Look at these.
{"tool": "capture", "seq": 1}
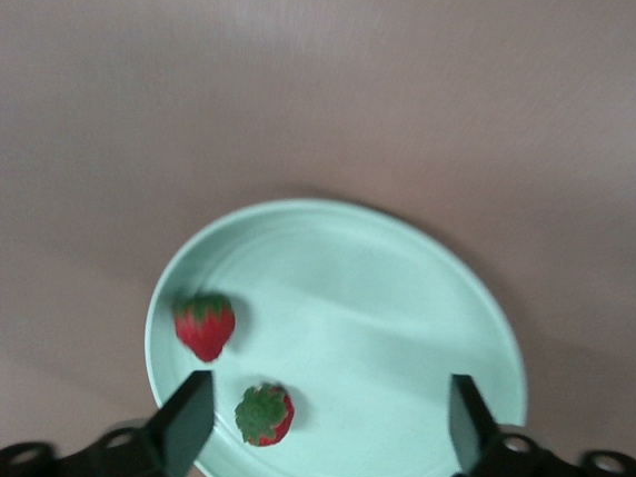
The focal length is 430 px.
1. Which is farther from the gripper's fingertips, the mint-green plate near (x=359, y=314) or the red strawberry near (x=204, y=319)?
The red strawberry.
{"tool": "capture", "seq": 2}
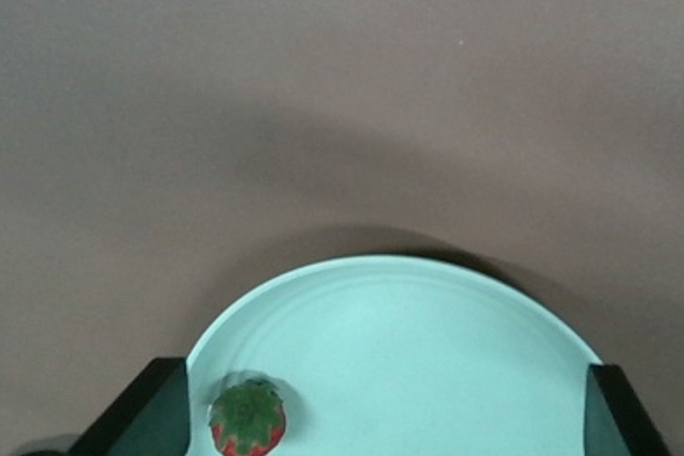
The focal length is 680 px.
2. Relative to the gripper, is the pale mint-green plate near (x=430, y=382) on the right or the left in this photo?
Right.
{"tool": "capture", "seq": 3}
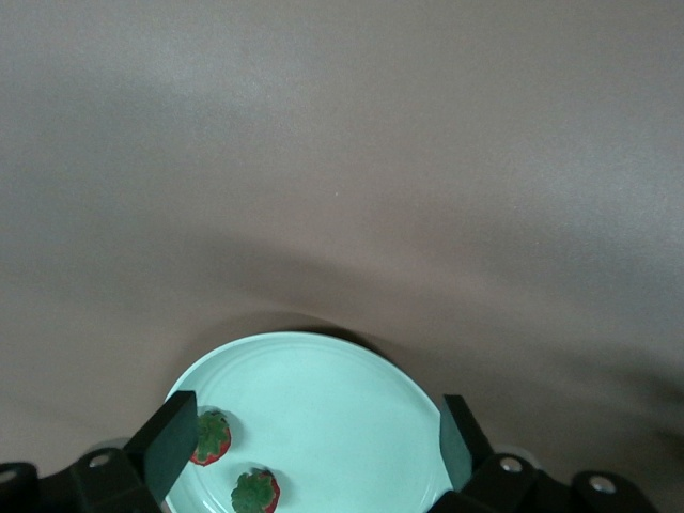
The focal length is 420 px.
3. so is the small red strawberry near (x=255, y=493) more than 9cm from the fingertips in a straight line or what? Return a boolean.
True
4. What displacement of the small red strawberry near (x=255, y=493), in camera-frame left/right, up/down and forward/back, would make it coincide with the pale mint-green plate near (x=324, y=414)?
4.6cm right, 5.3cm up and 0.2cm forward.
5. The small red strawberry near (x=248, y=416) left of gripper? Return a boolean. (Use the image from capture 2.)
True
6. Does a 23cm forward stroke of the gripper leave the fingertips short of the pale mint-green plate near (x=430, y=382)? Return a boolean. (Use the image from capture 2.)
False
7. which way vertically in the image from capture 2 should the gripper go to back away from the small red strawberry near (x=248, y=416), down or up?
Up.
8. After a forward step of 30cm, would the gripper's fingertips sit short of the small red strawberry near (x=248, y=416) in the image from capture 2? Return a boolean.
False
